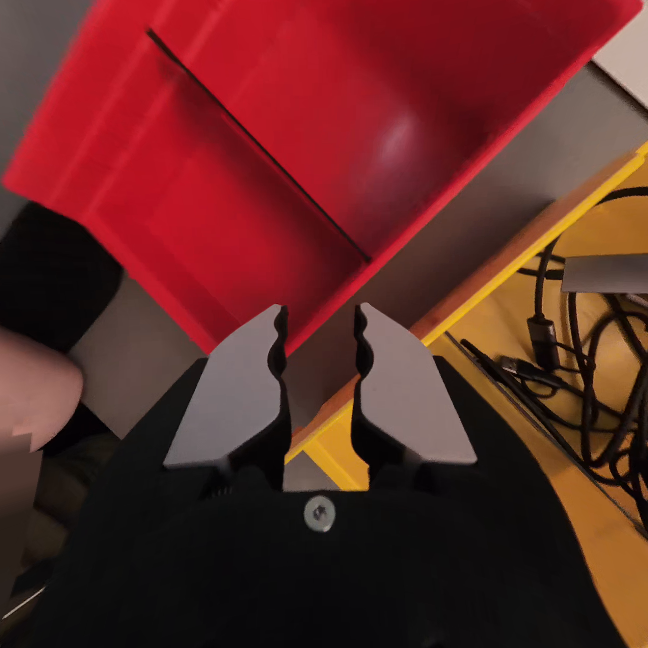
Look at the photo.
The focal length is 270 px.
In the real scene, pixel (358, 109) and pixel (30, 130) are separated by 22.5 cm, point to point.
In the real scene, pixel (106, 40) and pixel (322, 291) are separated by 20.8 cm, point to point.
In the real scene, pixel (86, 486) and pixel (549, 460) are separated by 54.5 cm, point to point.
